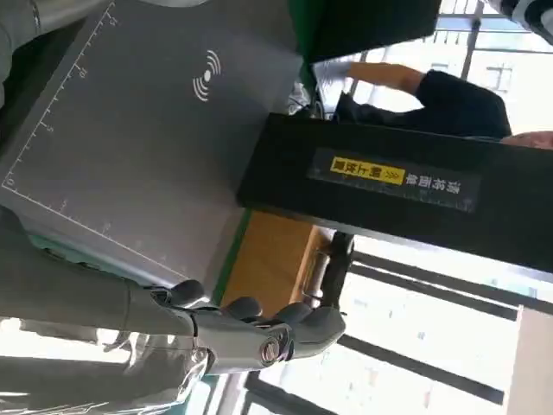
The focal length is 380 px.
Along the viewing direction, how far away is point (8, 192)?
=> Roughly 0.231 metres.
which one closer to camera, point (322, 56) or point (303, 188)?
=> I'd say point (303, 188).
How far is it from point (24, 167) over to point (540, 214)?
=> About 0.493 metres.
Say how far point (303, 188) is from point (8, 192).
=> Somewhere around 0.355 metres.
please estimate depth for point (55, 131)
=> The depth is 0.254 metres.
